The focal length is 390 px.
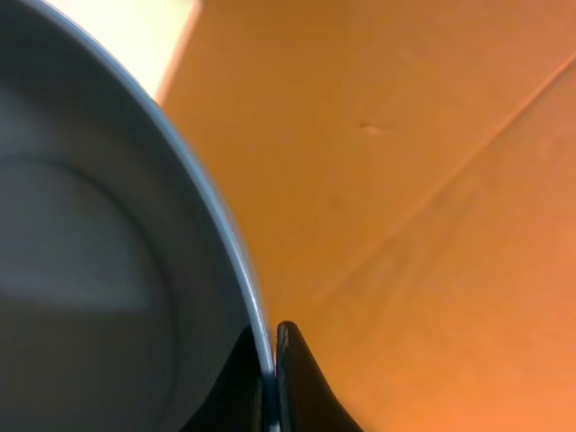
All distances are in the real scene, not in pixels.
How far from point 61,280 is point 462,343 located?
0.52m

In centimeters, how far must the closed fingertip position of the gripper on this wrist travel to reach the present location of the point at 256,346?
1.8

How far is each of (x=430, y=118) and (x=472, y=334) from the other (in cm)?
28.2

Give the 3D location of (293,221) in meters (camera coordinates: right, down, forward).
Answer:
(0.007, 0.008, 0.581)

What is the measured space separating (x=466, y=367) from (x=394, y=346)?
9.4 cm

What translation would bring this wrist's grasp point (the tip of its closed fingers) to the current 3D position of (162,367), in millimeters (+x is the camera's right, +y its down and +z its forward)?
(-37, 19, 38)

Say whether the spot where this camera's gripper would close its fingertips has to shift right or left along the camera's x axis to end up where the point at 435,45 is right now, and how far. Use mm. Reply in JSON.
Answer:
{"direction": "right", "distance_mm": 169}

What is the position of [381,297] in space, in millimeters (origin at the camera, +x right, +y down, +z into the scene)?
(130, 114, 558)

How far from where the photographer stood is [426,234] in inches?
19.88

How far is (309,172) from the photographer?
547 mm

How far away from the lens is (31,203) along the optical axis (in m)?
0.13

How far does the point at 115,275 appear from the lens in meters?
0.13

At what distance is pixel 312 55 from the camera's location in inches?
19.62

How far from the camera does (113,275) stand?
13.3 centimetres

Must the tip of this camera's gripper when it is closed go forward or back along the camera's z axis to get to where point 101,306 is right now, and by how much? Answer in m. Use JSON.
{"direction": "forward", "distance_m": 0.039}

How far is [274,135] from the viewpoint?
1.813 feet

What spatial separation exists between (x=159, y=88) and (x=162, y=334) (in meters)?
0.55

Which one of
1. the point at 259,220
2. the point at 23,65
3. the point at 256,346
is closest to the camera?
the point at 256,346

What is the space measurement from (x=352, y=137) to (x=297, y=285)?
0.799 ft

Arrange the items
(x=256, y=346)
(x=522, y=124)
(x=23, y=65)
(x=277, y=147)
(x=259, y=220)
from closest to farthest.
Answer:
1. (x=256, y=346)
2. (x=23, y=65)
3. (x=522, y=124)
4. (x=277, y=147)
5. (x=259, y=220)

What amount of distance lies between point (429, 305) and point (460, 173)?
0.18 m

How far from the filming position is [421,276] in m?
0.52

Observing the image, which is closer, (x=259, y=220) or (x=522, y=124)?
(x=522, y=124)

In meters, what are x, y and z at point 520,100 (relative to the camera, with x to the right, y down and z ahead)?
(0.243, -0.122, 0.423)

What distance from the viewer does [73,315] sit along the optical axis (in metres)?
0.13

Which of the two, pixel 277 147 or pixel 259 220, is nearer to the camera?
pixel 277 147

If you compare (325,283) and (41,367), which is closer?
(41,367)
